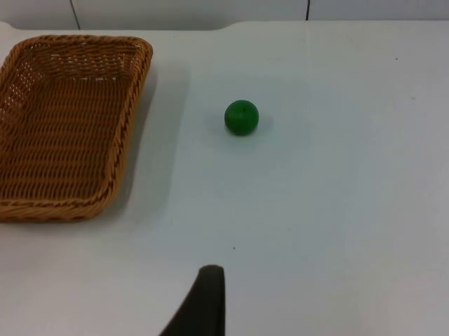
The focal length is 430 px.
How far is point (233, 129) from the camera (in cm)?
54.1
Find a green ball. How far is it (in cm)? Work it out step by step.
Pixel: (241, 117)
Opposite edges: (241, 100), (241, 136)
Apparent span = 136 − 100 = 36 px
Real span ≈ 4.5 cm
Depth = focal length × real span ÷ apparent span = 430 × 4.5 ÷ 36 = 53.8 cm
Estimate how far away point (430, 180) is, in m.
0.492
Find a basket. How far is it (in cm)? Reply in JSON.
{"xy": [133, 84], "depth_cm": 53.0}
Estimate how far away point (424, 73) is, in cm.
62.0
